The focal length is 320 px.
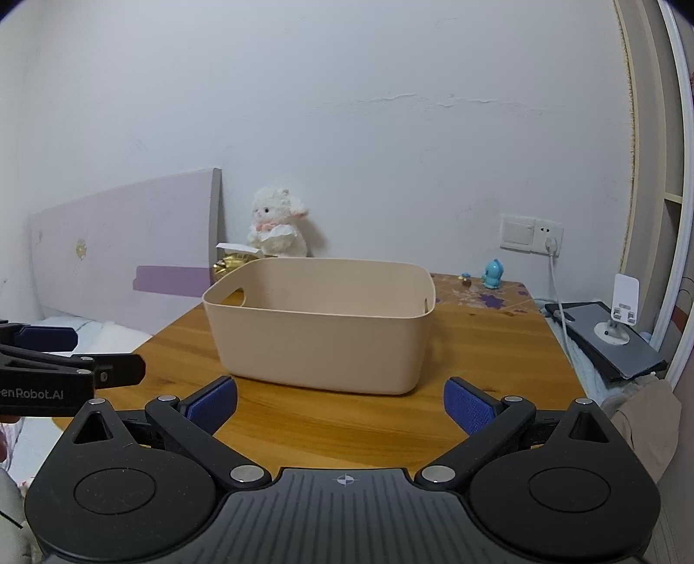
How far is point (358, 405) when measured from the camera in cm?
38.5

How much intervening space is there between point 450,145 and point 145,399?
0.806 metres

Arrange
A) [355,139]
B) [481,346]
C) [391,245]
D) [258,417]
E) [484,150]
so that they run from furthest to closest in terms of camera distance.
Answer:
[391,245] → [355,139] → [484,150] → [481,346] → [258,417]

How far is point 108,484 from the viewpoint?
0.043 meters

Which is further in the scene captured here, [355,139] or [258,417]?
[355,139]

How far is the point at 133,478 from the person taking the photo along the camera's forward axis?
47 millimetres

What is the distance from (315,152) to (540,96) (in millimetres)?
608

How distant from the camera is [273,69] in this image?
2.294 ft

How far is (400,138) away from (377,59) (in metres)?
0.224

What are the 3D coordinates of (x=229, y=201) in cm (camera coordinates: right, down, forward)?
(-34.7, -30.5, 89.1)

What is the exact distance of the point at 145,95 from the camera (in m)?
0.794

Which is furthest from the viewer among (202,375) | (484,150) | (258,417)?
(484,150)

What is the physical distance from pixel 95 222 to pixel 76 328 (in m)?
0.478

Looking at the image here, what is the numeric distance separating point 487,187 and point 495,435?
30.67 inches

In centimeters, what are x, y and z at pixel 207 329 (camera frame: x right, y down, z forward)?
(-25.7, 4.6, 56.2)

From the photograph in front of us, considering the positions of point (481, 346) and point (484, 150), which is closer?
point (481, 346)

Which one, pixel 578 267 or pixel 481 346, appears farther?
pixel 578 267

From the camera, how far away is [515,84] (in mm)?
577

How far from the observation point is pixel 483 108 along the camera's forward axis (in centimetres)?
63.0

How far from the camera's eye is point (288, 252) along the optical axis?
2.586ft

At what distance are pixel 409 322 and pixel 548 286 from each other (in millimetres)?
646

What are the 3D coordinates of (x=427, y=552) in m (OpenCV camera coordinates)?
(0.012, 0.038, 0.038)

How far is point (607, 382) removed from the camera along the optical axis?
48.4 centimetres
